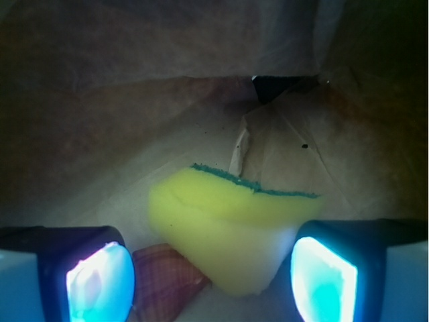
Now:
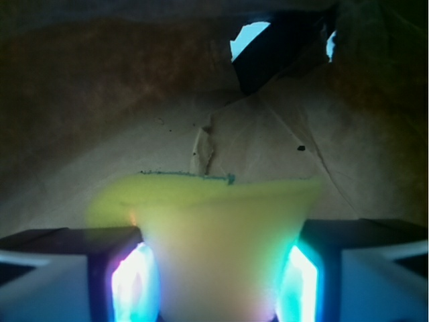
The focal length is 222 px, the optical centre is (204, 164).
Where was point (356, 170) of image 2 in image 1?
[346, 164]
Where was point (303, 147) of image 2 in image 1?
[306, 146]
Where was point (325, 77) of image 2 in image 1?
[323, 94]
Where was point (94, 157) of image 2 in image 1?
[152, 152]
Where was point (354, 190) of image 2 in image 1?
[344, 179]
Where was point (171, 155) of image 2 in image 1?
[207, 151]
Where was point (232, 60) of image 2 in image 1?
[252, 78]
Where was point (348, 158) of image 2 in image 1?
[340, 154]
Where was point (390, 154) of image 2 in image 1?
[371, 152]
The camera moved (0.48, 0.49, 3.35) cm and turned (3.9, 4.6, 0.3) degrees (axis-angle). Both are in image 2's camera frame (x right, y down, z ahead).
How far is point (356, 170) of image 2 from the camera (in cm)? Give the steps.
In image 1: (346, 164)
Lens distortion: too large to triangulate
Depth ≈ 8.5 cm
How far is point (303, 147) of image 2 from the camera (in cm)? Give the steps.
In image 1: (306, 146)
Lens distortion: small
Corrected for the turn = (306, 146) rotated by (-3.9, -4.6, -0.3) degrees = (285, 161)
Disparity in x = 285 - 303 = -18 px
Pixels from centre = 285 - 204 = 81 px
Depth = (focal length * move right - pixels from centre * move ahead) / disparity = (222 * 0.48 - 81 * 3.35) / (-18) = (106.56 - 271.35) / (-18) = -164.79 / (-18) = 9.2 cm
